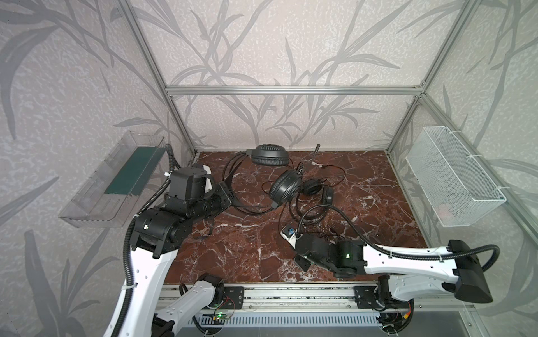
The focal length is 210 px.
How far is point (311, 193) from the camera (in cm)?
101.8
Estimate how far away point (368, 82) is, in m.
0.967
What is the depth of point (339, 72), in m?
0.927
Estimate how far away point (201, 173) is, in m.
0.436
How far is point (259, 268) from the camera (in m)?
0.821
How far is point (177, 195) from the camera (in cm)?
40.9
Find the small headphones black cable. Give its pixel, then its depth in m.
(320, 166), 1.157 m
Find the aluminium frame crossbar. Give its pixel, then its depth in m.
(170, 90), 0.957 m
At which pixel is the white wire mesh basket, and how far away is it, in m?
(454, 197), 0.790 m
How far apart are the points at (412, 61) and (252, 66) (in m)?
0.692
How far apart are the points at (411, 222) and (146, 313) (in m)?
1.018
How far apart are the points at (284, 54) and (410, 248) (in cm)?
82.2
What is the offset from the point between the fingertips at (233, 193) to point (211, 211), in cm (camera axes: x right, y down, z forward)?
-2.1, 2.7, -13.2
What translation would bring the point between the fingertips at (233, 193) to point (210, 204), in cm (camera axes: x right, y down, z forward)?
-2.3, 1.1, -13.5
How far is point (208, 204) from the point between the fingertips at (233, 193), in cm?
14.5
